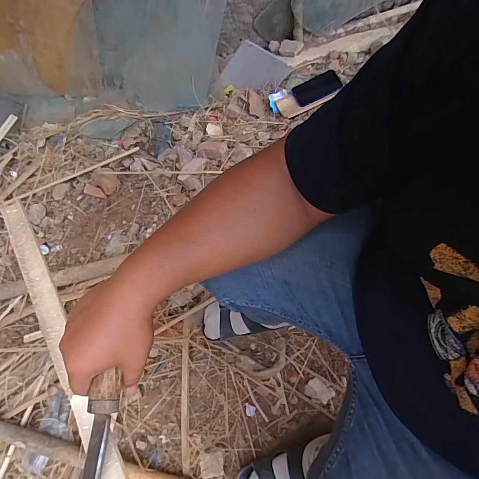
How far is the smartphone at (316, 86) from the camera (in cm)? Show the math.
Opposite edges: (295, 99), (339, 77)
Physical span across the view: about 15.1 cm
Span in the image = sqrt((339 - 295)^2 + (99 - 77)^2) = 49 px
Focal length: about 340 px
Depth = focal length * physical span / span in the image = 340 * 15.1 / 49 = 104.8 cm
